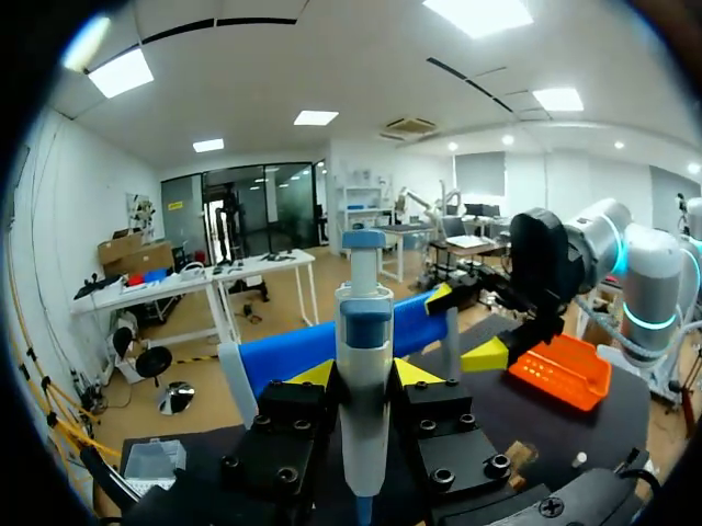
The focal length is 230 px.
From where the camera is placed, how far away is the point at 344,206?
445.1 cm

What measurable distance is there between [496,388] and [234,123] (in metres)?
4.119

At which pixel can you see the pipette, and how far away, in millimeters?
(362,318), 88 millimeters

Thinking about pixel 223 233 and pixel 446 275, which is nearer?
pixel 446 275

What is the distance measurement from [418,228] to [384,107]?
1.917 meters

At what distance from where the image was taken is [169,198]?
12.728 feet

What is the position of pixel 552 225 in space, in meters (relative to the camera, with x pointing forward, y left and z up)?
(0.157, -0.173, 0.045)

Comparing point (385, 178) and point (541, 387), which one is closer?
point (541, 387)

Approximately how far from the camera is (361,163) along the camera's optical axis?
4.649 metres

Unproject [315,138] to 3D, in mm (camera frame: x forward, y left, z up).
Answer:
(4222, 987, 2848)

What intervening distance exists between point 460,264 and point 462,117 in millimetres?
2442

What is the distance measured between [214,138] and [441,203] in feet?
13.327

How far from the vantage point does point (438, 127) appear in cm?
357.9

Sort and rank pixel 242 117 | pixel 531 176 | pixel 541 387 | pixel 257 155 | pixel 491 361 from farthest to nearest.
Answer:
pixel 257 155 > pixel 531 176 > pixel 242 117 > pixel 541 387 > pixel 491 361

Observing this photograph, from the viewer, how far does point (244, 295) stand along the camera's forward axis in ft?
9.879

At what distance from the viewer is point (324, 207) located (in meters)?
5.877

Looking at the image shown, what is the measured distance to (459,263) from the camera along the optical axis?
10.008ft

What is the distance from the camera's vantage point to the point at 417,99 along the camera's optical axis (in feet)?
7.928
